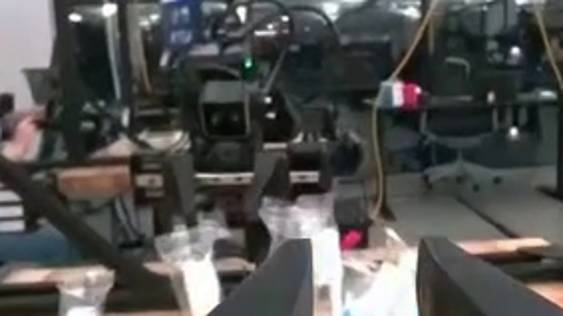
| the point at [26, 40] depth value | 3.95 m |
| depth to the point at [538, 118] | 4.86 m |
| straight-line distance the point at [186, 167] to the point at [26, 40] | 3.72 m |
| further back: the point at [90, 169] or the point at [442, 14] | the point at [442, 14] |
